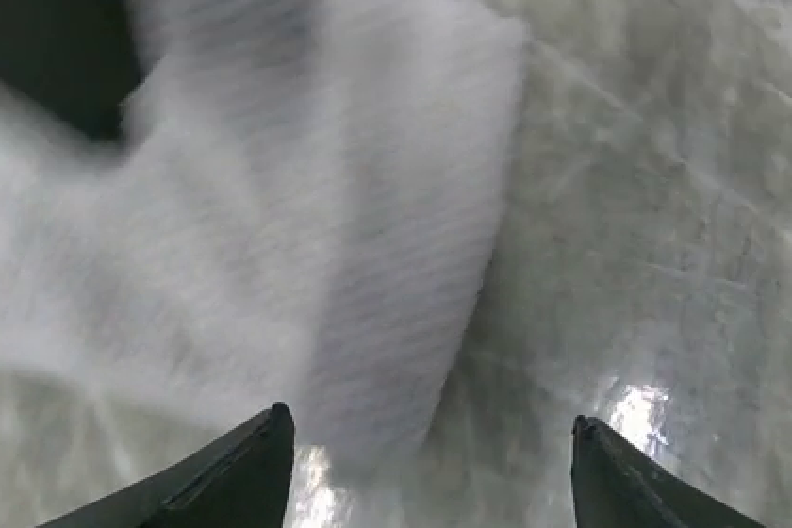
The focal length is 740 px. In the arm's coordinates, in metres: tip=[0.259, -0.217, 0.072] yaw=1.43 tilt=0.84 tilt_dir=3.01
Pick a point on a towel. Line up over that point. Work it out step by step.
Towel: at (295, 208)
Spot straight below the gripper: (442, 399)
Gap right in the picture ≈ -0.042 m
Gap up in the picture ≈ 0.053 m
Picture right, in the arm's axes = (cos(yaw), sin(yaw)) = (cos(1.43), sin(1.43)) = (0.140, 0.990)
Picture up, in the arm's axes = (-sin(yaw), cos(yaw)) = (-0.990, 0.140)
Move = gap right * picture right + gap up * picture up = -0.042 * (0.140, 0.990) + 0.053 * (-0.990, 0.140) = (-0.058, -0.034) m
Target = tip + move = (0.259, -0.217) + (-0.058, -0.034) = (0.201, -0.251) m
Distance to move = sqrt((-0.058)^2 + (-0.034)^2) = 0.067 m
Lined up before moving (within 0.02 m)? 0.067 >= 0.02, so no
